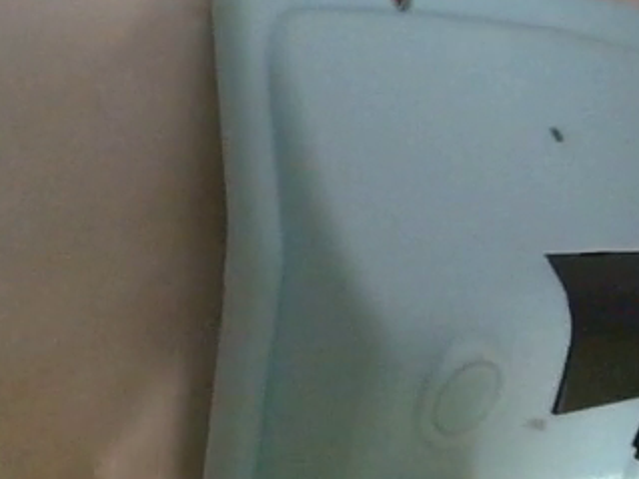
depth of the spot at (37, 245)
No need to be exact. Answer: 9 cm
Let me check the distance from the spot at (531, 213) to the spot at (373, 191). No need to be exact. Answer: 2 cm
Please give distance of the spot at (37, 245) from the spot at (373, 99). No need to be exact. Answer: 4 cm
